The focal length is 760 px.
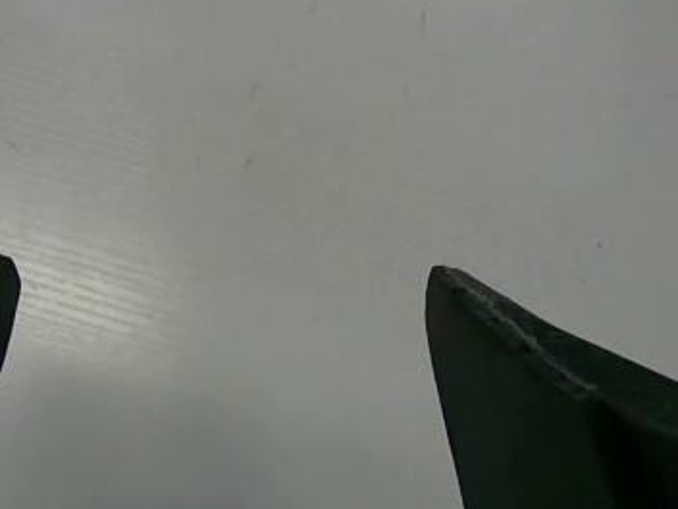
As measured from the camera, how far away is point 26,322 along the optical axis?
0.343 m

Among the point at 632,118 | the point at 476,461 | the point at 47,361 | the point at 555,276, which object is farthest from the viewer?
the point at 632,118

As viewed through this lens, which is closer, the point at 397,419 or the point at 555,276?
the point at 397,419

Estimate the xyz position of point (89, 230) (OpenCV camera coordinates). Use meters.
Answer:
(-0.121, -0.011, 0.358)

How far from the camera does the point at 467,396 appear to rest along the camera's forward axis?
0.126 metres

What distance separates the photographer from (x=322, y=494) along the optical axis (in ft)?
1.240

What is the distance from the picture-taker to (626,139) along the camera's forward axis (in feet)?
1.522

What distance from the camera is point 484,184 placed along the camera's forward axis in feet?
1.409

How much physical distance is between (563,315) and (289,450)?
169 millimetres

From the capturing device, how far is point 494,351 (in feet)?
0.367

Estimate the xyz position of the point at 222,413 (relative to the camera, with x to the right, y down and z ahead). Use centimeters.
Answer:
(-5.7, 7.6, 36.7)

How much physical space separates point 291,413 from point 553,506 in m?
0.294

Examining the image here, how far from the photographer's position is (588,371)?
96mm

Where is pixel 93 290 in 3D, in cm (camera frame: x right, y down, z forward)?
(-11.8, 1.7, 35.5)

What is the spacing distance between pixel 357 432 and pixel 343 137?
0.152 metres

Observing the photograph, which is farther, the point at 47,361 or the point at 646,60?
the point at 646,60

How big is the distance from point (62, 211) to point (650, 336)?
327 millimetres

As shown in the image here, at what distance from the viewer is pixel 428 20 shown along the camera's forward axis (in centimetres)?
43.3

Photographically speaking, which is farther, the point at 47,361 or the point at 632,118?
the point at 632,118

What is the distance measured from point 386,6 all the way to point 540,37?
3.82 inches

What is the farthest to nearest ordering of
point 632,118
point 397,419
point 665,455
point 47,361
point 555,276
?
point 632,118 > point 555,276 > point 397,419 > point 47,361 > point 665,455

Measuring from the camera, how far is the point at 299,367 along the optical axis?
382 mm
